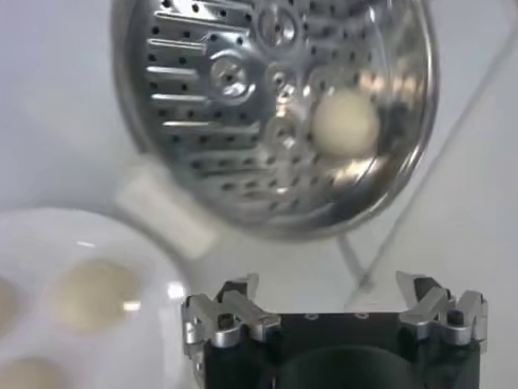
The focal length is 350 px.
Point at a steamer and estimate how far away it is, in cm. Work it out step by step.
Pixel: (204, 116)
Endpoints: (128, 119), (433, 119)
Size in pixels = 433 - 128 = 305 px
Physical size ≈ 29.0 cm
Depth = focal length * physical size / size in pixels = 350 * 29.0 / 305 = 33.3 cm
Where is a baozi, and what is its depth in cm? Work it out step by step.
Pixel: (344, 124)
Endpoints: (345, 88), (345, 158)
Size in pixels = 158 - 88 = 70 px
Physical size ≈ 7.6 cm
Depth = focal length * physical size / size in pixels = 350 * 7.6 / 70 = 38.0 cm
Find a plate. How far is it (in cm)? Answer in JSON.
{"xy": [34, 238], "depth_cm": 37.9}
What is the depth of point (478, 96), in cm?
69.5
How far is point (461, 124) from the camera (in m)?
0.679
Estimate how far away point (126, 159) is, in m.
0.422
